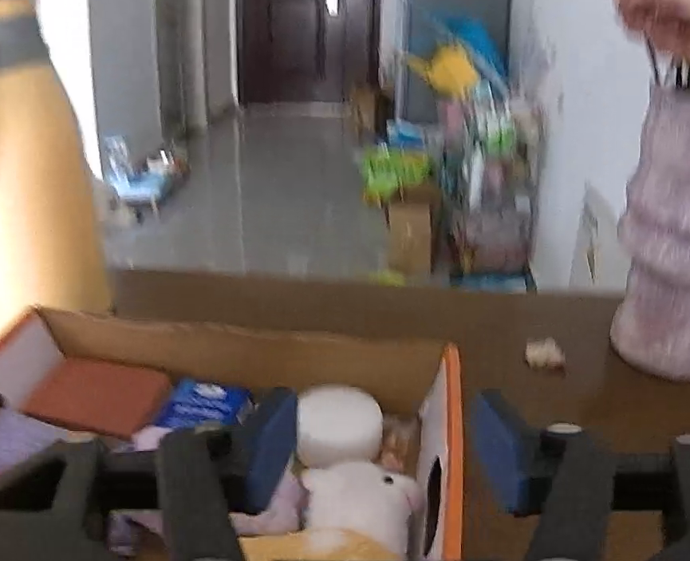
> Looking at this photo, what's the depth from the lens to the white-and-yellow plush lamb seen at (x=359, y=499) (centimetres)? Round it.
approximately 30 cm
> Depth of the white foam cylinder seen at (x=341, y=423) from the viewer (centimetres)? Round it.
approximately 38 cm
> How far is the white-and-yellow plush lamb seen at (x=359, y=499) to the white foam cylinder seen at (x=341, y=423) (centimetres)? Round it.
approximately 8 cm
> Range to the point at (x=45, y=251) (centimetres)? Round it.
approximately 46 cm
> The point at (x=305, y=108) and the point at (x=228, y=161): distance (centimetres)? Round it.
approximately 134 cm
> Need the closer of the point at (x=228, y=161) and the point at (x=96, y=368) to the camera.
the point at (x=96, y=368)
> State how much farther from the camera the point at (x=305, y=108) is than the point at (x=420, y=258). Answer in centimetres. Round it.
approximately 247 cm
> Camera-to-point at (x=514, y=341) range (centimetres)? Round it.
approximately 51 cm
